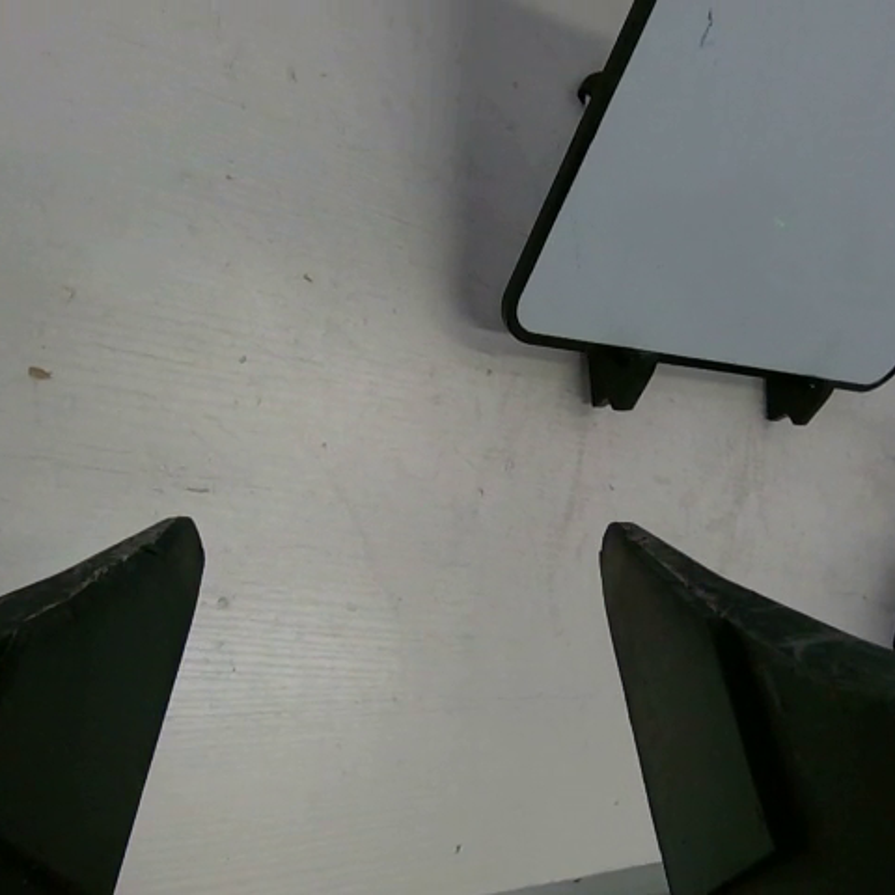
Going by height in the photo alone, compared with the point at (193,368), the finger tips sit lower.
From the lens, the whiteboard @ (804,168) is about 31.5cm away.
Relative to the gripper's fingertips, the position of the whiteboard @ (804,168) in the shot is higher.
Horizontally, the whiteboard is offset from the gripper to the right.
